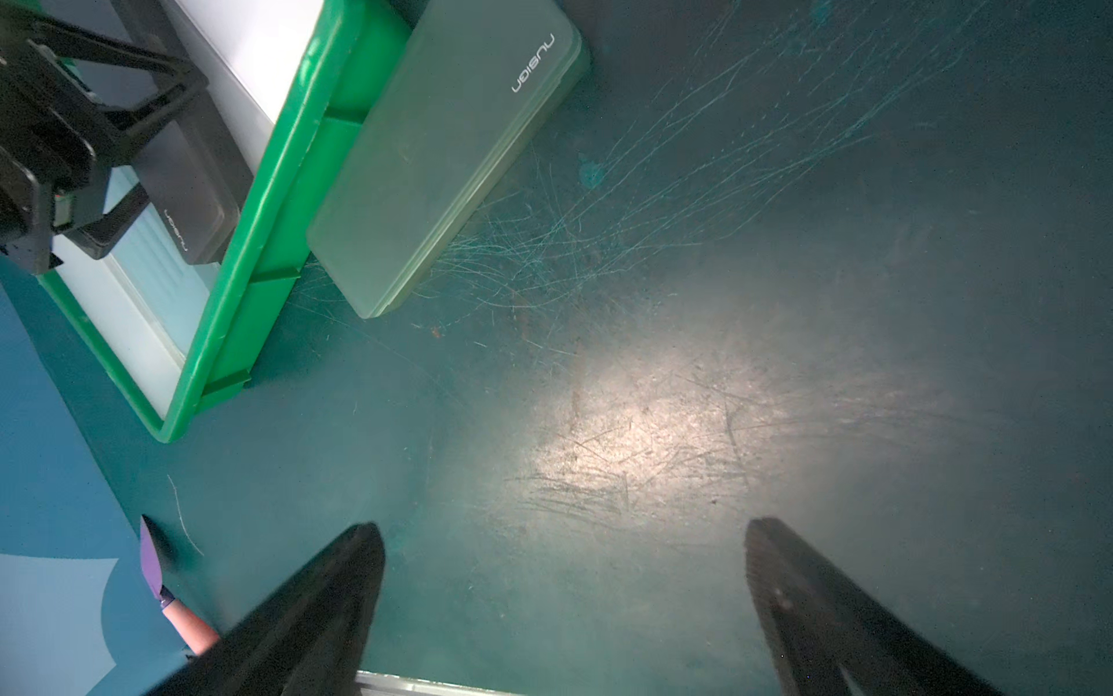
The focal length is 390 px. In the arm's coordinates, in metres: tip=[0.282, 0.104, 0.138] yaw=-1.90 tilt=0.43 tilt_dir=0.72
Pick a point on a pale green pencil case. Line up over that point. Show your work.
Pale green pencil case: at (444, 158)
Spot straight below the gripper: (648, 372)
Offset right in the image ~ -0.106 m
Offset up in the image ~ 0.104 m
Image right, in the arm's axes = (cos(yaw), sin(yaw)) = (cos(-1.90), sin(-1.90)) = (-0.323, -0.946)
Image up, in the arm's axes = (-sin(yaw), cos(yaw)) = (0.946, -0.323)
Move = offset right * image right + offset up * image up = -0.106 * (-0.323, -0.946) + 0.104 * (0.946, -0.323) = (0.133, 0.067) m
Target = tip + move = (0.282, 0.104) + (0.133, 0.067) = (0.415, 0.171) m
Distance to move = sqrt(0.133**2 + 0.067**2) = 0.149 m
Lined up already (within 0.02 m)? 0.149 >= 0.02, so no
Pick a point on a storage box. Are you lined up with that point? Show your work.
Storage box: at (288, 198)
Spot straight below the gripper: (648, 372)
Offset right in the image ~ -0.203 m
Offset up in the image ~ 0.086 m
Image right, in the arm's axes = (cos(yaw), sin(yaw)) = (cos(-1.90), sin(-1.90)) = (-0.323, -0.946)
Image up, in the arm's axes = (-sin(yaw), cos(yaw)) = (0.946, -0.323)
Move = offset right * image right + offset up * image up = -0.203 * (-0.323, -0.946) + 0.086 * (0.946, -0.323) = (0.147, 0.164) m
Target = tip + move = (0.282, 0.104) + (0.147, 0.164) = (0.429, 0.268) m
Distance to move = sqrt(0.147**2 + 0.164**2) = 0.220 m
Lined up (within 0.02 m)? 0.220 >= 0.02, so no
